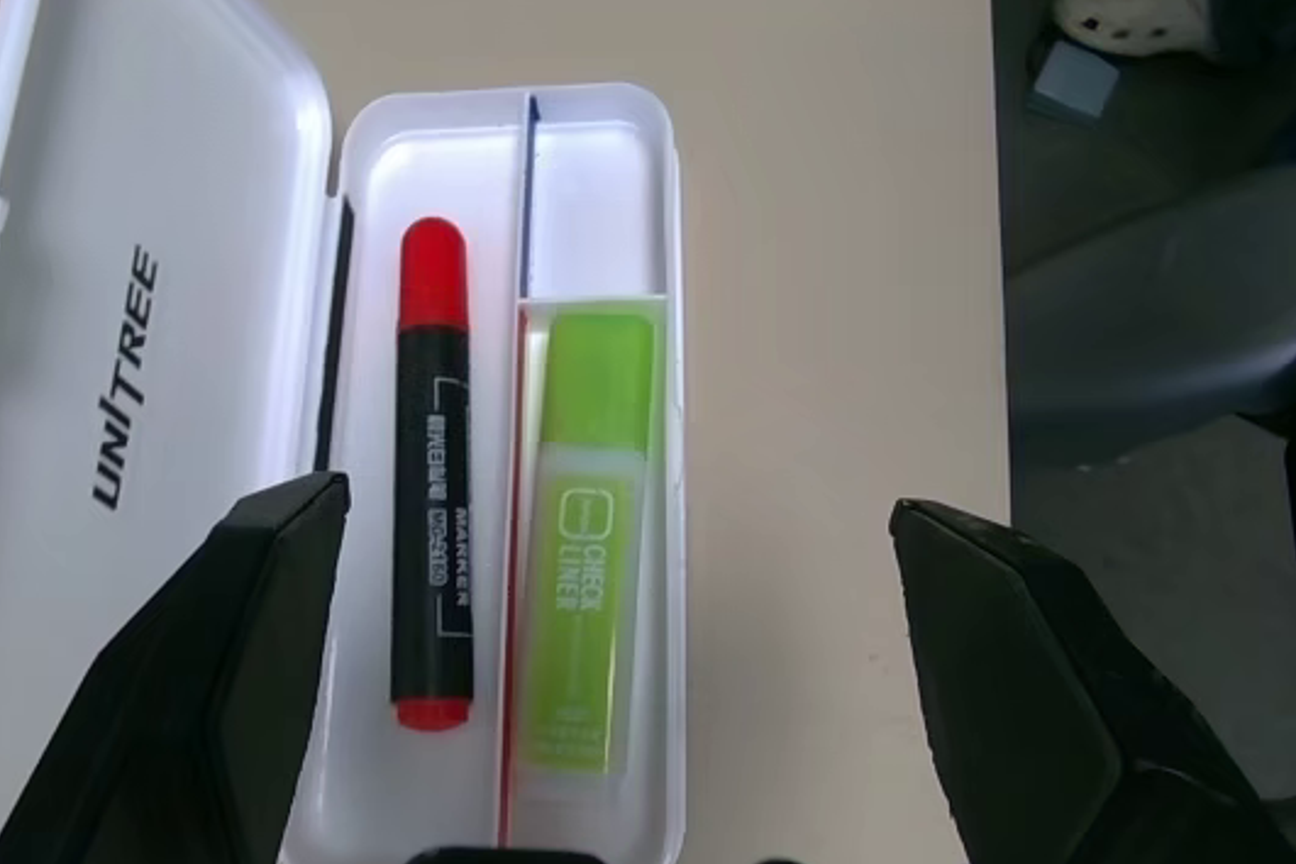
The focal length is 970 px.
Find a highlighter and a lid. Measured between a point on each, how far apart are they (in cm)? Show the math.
Highlighter: pixel (596, 408), depth ≈ 22.1 cm
Lid: pixel (601, 352), depth ≈ 22.5 cm
Offset across the image ≈ 1.4 cm
Depth offset = 22.5 - 22.1 = 0.4 cm
Straight-line distance = sqrt(offset across the image^2 + depth offset^2) = sqrt(1.4^2 + 0.4^2) = 1.5 cm
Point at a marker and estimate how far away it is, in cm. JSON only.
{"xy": [435, 638], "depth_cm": 20.8}
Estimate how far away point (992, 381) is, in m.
0.224
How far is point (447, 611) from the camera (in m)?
0.210
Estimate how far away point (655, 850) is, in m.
0.203
